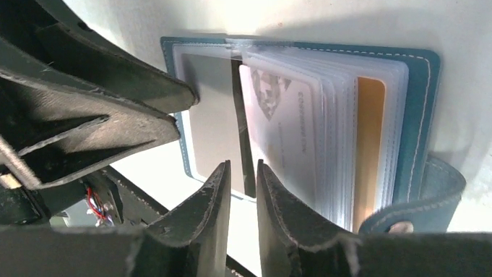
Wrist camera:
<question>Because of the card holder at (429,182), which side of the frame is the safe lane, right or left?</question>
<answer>Left.</answer>
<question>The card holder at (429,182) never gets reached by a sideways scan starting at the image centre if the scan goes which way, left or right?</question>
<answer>Left.</answer>
